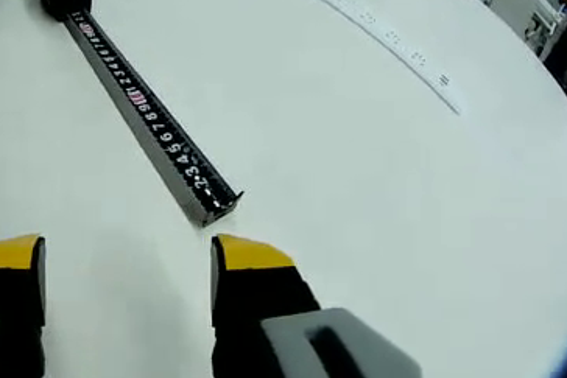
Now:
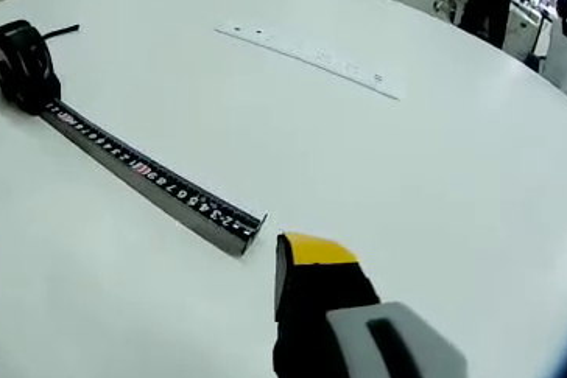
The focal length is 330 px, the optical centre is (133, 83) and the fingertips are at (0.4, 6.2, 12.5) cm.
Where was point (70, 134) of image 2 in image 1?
[84, 46]
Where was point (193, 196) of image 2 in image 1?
[177, 143]
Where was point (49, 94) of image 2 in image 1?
[78, 2]
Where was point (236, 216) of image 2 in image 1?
[213, 182]
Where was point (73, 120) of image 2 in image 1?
[92, 33]
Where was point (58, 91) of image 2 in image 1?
[88, 1]
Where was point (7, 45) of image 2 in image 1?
out of view
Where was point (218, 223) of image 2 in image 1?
[190, 182]
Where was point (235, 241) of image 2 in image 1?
[198, 209]
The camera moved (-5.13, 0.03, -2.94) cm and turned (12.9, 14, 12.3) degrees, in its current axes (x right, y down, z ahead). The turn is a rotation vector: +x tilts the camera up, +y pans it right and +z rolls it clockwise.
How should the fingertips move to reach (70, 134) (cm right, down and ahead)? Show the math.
Same point in image 1: (84, 46)
Lens distortion: small
With the camera's turn undone = (84, 46) rotated by (-12.9, -14, -12.3) degrees = (-3, 142)
Disparity in x = -3 - 70 = -73 px
Pixels from centre = -3 - 133 = -136 px
Depth = (focal length * move right - pixels from centre * move ahead) / disparity = (330 * (-5.13) - (-136) * (-2.94)) / (-73) = (-1692.9 - 399.84) / (-73) = -2092.74 / (-73) = 28.7 cm
Right of the camera = (x - centre x) * depth / focal length = (70 - 133) * 28.7 / 330 = -5.5 cm
Down from the camera = (y - centre y) * depth / focal length = (134 - 83) * 28.7 / 330 = 4.4 cm
From the fingertips = (right, down, depth) - fingertips = (-5.5, 4.4, 28.7) - (0.4, 6.2, 12.5) = (-5.9, -1.8, 16.2) cm
If I closed now, would that point be between the fingertips? no
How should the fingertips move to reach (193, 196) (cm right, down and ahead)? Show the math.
Same point in image 1: (177, 143)
Lens distortion: small
With the camera's turn undone = (177, 143) rotated by (-12.9, -14, -12.3) degrees = (117, 221)
Disparity in x = 117 - 193 = -76 px
Pixels from centre = 117 - 133 = -16 px
Depth = (focal length * move right - pixels from centre * move ahead) / disparity = (330 * (-5.13) - (-16) * (-2.94)) / (-76) = (-1692.9 - 47.04) / (-76) = -1739.94 / (-76) = 22.9 cm
Right of the camera: about 4.5 cm
Down from the camera: about 8.3 cm
From the fingertips = (right, down, depth) - fingertips = (4.5, 8.3, 22.9) - (0.4, 6.2, 12.5) = (4.1, 2.1, 10.4) cm
If I closed now, would that point be between the fingertips? no
